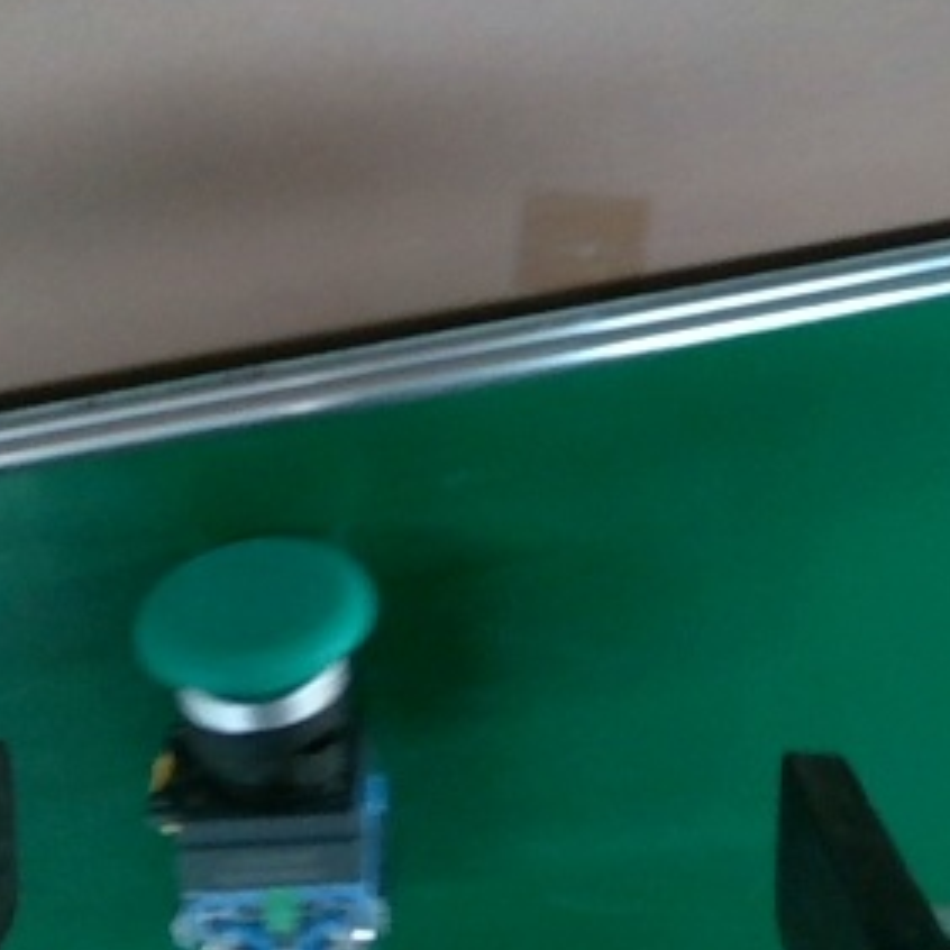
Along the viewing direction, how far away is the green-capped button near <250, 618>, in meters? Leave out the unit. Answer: 0.224
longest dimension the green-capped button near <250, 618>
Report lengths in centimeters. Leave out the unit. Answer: 4.1
